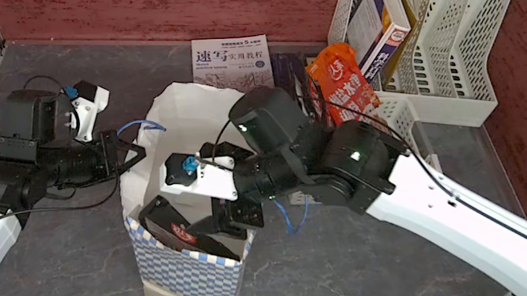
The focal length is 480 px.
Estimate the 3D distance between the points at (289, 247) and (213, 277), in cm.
28.5
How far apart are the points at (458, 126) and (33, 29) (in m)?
1.064
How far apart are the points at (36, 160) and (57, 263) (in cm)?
39.4
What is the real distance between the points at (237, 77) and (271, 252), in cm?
41.6
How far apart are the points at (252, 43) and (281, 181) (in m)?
0.717
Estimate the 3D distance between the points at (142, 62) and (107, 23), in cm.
13.7
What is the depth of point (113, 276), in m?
0.863
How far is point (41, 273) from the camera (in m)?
0.865
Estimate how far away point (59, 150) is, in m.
0.628
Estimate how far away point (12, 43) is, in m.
1.261
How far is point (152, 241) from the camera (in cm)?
63.0
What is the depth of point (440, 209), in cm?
43.9
